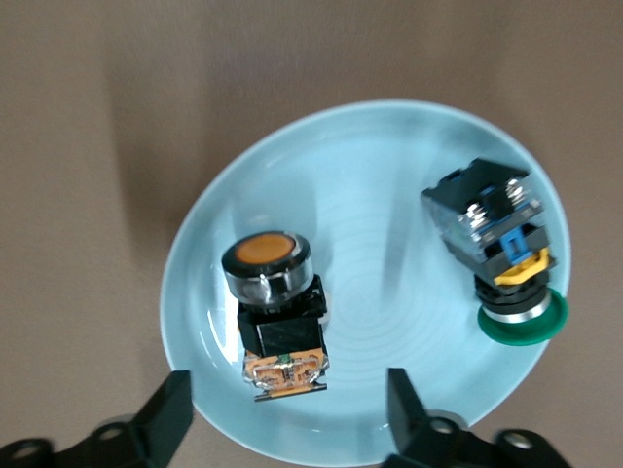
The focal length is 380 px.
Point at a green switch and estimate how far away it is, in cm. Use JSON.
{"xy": [499, 254], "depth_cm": 14.5}
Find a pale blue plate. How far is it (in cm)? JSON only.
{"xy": [389, 175], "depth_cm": 16.3}
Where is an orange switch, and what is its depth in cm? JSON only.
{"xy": [273, 312], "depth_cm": 14.8}
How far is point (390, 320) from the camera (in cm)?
19.3
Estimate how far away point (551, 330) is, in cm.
16.3
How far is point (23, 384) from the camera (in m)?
0.18
